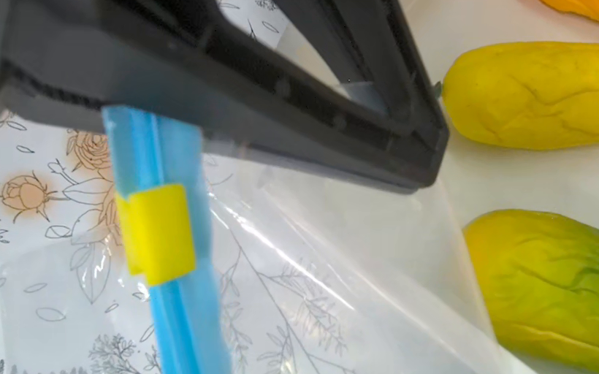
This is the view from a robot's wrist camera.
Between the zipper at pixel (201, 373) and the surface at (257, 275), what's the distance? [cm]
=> 13.5
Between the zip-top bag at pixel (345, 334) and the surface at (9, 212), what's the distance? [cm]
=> 16.0
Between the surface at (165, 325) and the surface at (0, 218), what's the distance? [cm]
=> 18.3
